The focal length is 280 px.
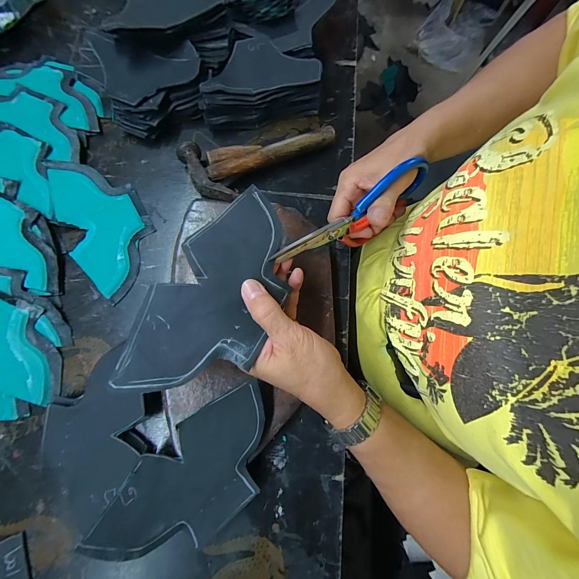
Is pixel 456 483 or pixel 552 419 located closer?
pixel 552 419

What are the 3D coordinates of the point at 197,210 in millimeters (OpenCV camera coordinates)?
(-106, -91, 327)

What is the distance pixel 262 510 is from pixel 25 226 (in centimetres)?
39.5

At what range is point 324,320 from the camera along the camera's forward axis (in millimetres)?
296

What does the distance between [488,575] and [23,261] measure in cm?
50.8

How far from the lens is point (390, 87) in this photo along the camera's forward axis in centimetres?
127.3

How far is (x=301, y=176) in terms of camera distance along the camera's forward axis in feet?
1.185

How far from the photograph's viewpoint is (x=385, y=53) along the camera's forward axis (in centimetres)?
133.0

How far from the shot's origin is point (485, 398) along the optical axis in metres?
0.173

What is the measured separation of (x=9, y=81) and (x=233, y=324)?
468mm

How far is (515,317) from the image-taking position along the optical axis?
0.549 feet

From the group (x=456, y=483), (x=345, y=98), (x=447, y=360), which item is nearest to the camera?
(x=447, y=360)

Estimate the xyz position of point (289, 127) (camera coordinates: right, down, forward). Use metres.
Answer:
(0.000, -0.217, 0.379)

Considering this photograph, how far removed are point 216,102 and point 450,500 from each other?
471mm

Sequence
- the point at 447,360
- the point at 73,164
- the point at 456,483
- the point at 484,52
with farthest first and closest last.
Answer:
the point at 484,52, the point at 73,164, the point at 456,483, the point at 447,360

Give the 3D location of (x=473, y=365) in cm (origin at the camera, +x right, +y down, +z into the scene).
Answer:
(11.8, 4.9, 18.1)

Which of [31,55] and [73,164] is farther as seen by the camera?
[31,55]

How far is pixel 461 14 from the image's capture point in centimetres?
130.7

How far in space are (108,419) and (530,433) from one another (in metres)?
0.328

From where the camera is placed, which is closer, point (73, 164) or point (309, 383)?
point (309, 383)

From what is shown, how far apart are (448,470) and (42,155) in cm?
55.0

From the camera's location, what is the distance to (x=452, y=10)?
50.54 inches

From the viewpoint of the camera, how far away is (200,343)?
216 mm
